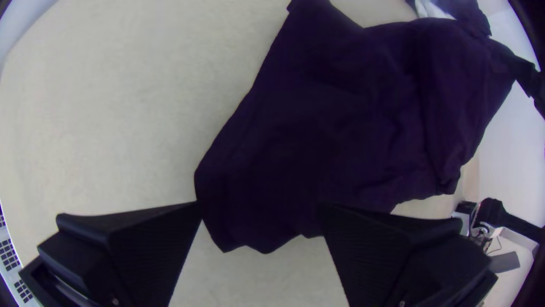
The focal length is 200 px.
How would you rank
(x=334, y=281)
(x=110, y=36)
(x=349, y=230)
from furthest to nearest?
(x=334, y=281) > (x=110, y=36) > (x=349, y=230)

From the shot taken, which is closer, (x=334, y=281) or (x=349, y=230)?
(x=349, y=230)

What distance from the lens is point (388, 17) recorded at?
0.225 metres

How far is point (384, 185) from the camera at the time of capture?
190 mm

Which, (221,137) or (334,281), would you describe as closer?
(221,137)

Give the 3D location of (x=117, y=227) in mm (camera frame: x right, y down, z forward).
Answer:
(-42, 21, 45)

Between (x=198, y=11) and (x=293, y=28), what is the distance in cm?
11.0

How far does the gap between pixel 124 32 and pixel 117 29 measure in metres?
0.015

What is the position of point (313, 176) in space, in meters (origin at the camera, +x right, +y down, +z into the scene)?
(0.051, 0.018, 0.178)

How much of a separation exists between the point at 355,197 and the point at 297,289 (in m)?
0.128

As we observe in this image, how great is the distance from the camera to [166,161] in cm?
16.6

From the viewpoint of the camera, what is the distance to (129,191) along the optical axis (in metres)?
0.159

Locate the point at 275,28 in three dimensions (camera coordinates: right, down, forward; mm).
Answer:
(18, -145, 185)

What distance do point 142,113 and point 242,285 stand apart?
8.08 inches

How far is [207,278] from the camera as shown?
17.4 centimetres

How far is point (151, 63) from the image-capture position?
0.162 meters

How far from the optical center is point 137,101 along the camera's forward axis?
0.160 meters

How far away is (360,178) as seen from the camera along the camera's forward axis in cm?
18.8

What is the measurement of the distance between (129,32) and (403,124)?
0.356m

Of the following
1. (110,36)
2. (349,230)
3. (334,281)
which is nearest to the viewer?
(349,230)

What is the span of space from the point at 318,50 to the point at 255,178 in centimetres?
15.1

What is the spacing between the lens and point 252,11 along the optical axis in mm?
181

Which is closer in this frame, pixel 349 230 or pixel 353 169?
pixel 349 230
